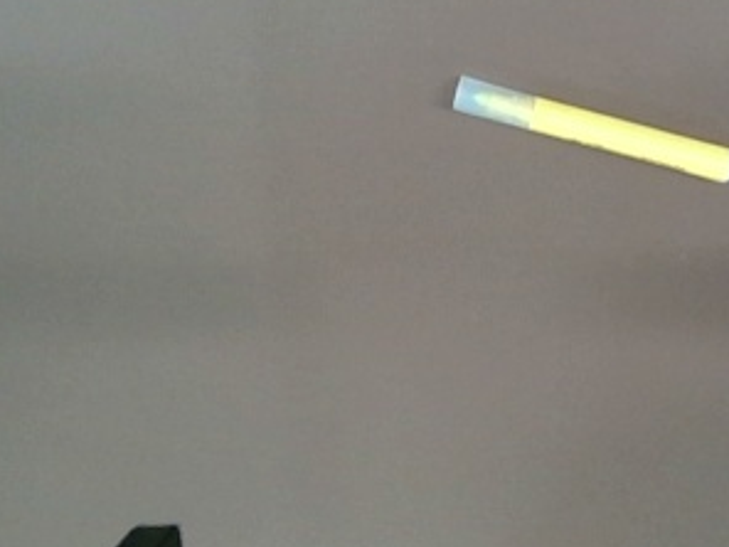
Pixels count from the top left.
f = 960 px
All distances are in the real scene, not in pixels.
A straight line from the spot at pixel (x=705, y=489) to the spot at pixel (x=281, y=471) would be 9 inches long.
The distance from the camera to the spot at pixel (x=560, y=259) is 17 inches.
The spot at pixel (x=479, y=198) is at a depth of 17 inches.
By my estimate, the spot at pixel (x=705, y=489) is 19 inches from the camera.
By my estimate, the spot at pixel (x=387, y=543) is 20 inches from the camera.
